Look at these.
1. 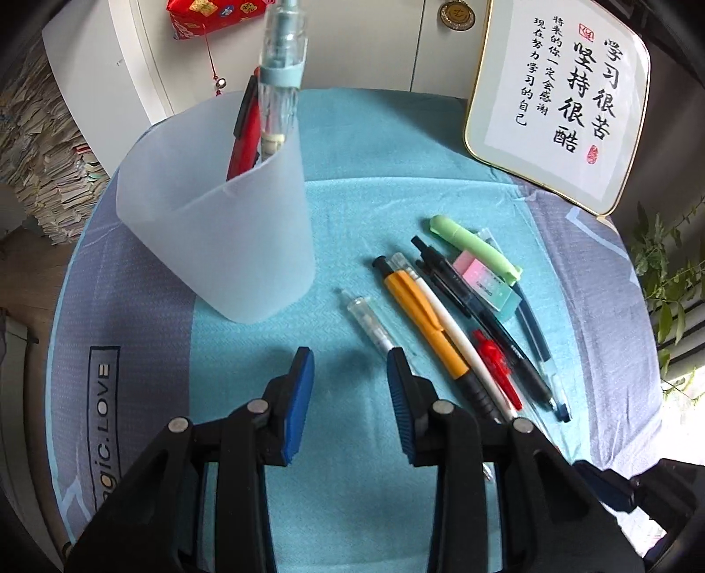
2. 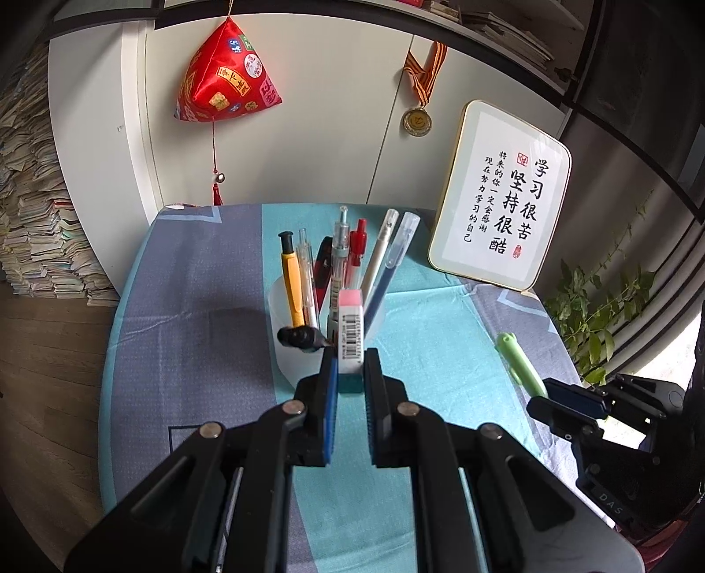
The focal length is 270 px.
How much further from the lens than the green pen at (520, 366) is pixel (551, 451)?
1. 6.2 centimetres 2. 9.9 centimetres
1
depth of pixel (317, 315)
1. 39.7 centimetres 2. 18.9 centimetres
2
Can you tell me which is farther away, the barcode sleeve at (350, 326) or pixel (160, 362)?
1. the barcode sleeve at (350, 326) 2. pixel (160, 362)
2
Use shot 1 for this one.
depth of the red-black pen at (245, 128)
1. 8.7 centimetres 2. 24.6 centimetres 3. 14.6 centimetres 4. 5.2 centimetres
1
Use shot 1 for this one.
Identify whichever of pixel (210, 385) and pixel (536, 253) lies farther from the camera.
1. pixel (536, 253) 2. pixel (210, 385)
1
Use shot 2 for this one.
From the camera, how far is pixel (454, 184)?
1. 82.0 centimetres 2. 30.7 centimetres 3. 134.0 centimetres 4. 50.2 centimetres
2
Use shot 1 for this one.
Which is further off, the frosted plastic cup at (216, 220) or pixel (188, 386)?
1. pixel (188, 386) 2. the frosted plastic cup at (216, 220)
1
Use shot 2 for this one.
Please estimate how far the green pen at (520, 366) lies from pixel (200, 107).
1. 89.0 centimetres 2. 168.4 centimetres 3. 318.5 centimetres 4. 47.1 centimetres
4
